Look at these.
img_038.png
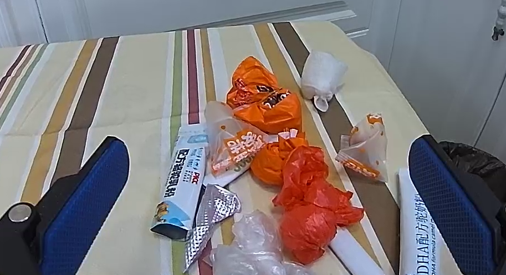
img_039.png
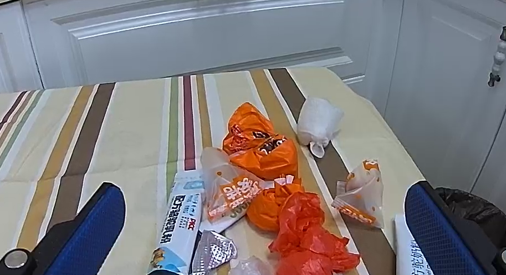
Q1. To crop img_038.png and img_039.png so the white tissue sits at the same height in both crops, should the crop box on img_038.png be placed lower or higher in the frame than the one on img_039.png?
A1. Higher

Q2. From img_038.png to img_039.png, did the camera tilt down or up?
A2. Up

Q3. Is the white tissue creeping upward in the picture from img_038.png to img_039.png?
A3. No

